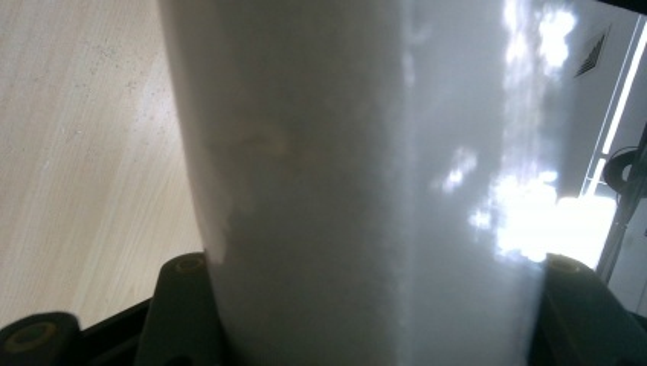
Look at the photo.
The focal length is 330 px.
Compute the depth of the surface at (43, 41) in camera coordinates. 14.5 centimeters.
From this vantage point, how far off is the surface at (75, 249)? 20.5 centimeters.
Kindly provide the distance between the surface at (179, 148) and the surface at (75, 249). 11.2 centimeters.
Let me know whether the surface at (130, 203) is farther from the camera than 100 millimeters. Yes.
